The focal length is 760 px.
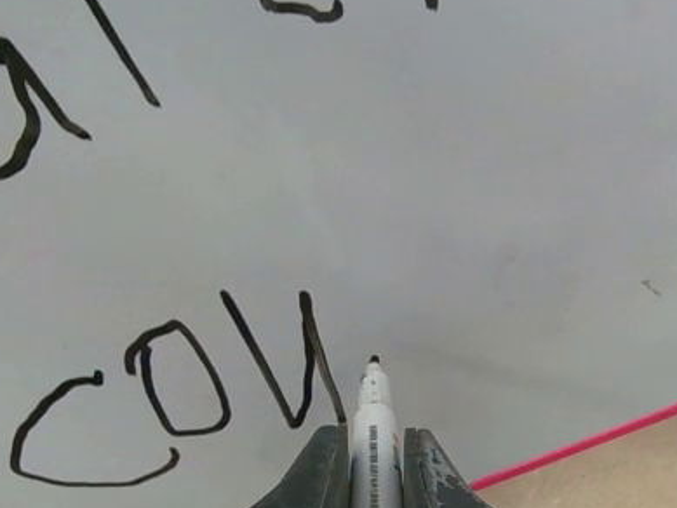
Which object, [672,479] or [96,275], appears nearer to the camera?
[96,275]

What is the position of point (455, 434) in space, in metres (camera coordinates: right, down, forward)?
(0.041, 0.063, 0.257)

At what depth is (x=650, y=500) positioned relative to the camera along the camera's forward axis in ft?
0.92

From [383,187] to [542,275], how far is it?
6.1cm

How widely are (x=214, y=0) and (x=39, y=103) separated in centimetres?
4.3

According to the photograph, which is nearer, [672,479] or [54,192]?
[54,192]

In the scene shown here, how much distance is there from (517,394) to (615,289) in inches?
1.91

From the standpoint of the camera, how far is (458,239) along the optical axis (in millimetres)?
209

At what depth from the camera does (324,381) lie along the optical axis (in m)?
0.23

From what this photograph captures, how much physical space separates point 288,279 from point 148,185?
1.79 inches

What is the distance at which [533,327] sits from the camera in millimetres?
235

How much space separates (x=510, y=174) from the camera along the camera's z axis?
0.656 feet

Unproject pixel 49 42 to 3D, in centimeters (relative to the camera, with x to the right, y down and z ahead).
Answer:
(-5.8, -4.2, 16.0)

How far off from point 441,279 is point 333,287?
0.103 feet

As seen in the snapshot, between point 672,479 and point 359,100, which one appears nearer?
point 359,100

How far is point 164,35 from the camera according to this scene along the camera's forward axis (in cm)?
16.3

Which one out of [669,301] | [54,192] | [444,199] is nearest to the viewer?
[54,192]

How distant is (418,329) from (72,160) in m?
0.11

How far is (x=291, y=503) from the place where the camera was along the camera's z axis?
9.8cm

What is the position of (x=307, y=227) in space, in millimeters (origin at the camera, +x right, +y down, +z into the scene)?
(-8, -7, 198)

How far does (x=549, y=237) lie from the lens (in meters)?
0.21

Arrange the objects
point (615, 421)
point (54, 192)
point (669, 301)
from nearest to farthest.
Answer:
1. point (54, 192)
2. point (669, 301)
3. point (615, 421)

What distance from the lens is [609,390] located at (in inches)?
10.16
